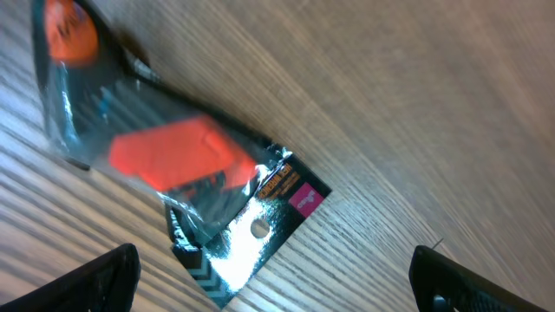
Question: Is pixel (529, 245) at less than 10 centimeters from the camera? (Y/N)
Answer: N.

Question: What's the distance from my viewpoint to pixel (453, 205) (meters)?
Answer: Around 0.177 meters.

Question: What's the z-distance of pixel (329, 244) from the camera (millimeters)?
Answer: Around 168 millimeters.

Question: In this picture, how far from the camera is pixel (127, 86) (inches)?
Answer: Around 4.2 inches.

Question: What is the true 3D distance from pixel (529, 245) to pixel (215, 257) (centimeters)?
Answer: Around 21.9 centimeters.

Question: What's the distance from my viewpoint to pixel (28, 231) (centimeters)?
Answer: Around 13.5 centimeters.

